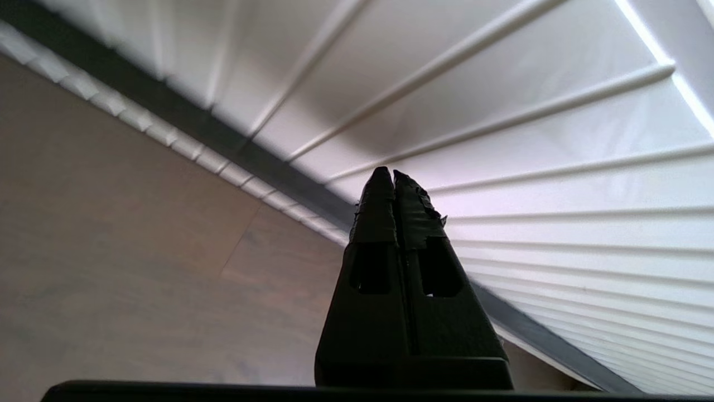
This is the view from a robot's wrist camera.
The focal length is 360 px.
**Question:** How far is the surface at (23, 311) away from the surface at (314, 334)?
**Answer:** 28.1cm

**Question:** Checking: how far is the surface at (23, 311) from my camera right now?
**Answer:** 32.4cm

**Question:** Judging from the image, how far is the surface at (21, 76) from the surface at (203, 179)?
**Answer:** 18.4cm

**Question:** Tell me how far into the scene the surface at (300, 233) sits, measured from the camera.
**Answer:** 43.9cm

